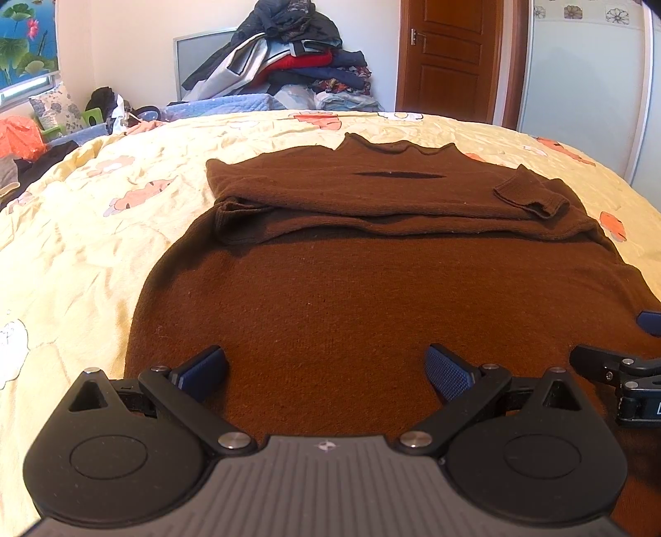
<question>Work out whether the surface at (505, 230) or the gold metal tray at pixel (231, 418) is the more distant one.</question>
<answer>not in frame</answer>
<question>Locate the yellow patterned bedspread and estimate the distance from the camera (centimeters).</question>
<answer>(82, 231), 24 cm</answer>
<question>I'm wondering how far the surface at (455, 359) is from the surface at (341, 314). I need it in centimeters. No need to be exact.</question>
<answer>7 cm</answer>
